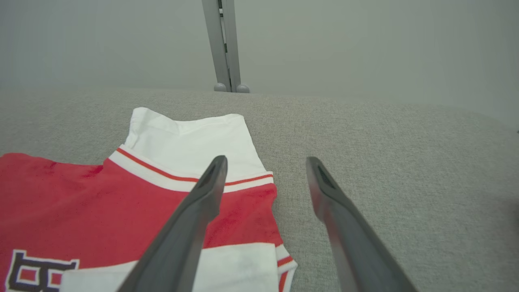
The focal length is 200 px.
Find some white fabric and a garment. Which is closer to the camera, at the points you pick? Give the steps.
White fabric: pixel (183, 144), depth ≈ 22.2 cm
Garment: pixel (85, 213), depth ≈ 15.6 cm
Depths: 15.6 < 22.2
Closer to the camera: garment
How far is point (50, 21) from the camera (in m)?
0.551
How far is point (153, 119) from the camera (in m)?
0.223
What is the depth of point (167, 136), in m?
0.224
